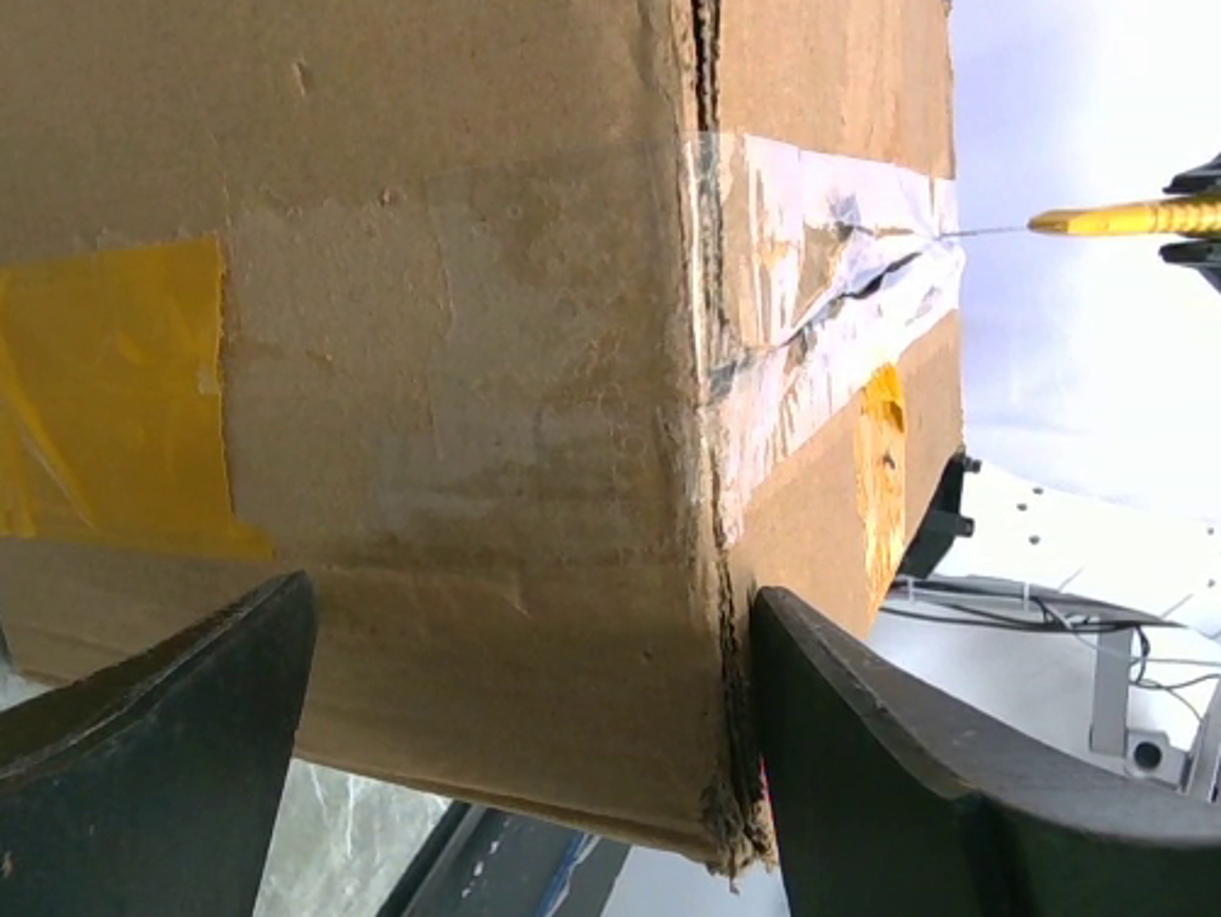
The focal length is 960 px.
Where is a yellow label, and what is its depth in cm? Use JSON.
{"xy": [69, 373], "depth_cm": 17.2}
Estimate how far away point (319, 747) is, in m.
0.170
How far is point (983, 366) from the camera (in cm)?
84.1
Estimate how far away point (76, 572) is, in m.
0.190
